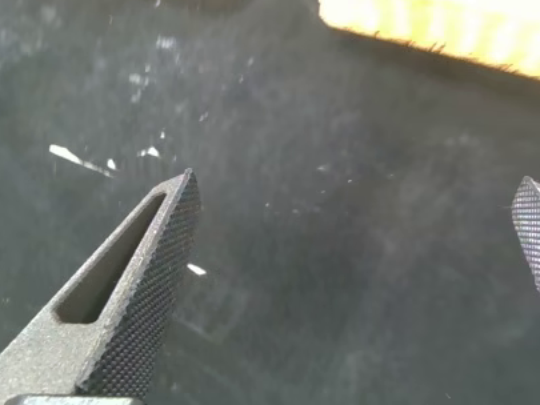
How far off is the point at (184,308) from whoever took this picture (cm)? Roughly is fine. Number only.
37
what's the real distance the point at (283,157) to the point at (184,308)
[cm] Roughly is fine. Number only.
15
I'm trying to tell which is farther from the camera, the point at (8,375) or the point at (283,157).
point at (283,157)
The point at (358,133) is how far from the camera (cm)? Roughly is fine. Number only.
37
